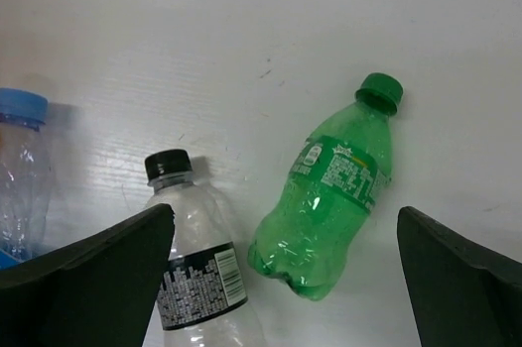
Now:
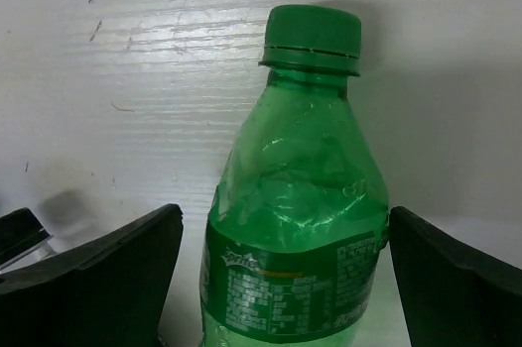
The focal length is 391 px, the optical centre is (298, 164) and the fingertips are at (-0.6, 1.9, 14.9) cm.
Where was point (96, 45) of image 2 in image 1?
[262, 80]
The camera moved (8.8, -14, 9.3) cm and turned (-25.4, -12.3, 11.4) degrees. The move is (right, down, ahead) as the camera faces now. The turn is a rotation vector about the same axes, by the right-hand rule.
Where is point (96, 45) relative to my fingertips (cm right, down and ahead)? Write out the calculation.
In image 1: (262, 80)
Lens distortion: small
Without the rotation = (262, 80) rotated by (25.4, 12.3, -11.4) degrees = (309, -133)
Parallax in x = 309 - 96 = 213 px
Pixels from centre = 309 - 298 = 11 px
Depth = (focal length * move right - pixels from centre * move ahead) / parallax = (391 * 8.8 - 11 * 9.3) / 213 = (3440.8 - 102.3) / 213 = 3338.5 / 213 = 15.7 cm
Right of the camera: about -8.2 cm
Down from the camera: about -4.9 cm
From the fingertips = (right, down, depth) - fingertips = (-8.2, -4.9, 15.7) - (-0.6, 1.9, 14.9) = (-7.6, -6.8, 0.8) cm
Between the fingers? no
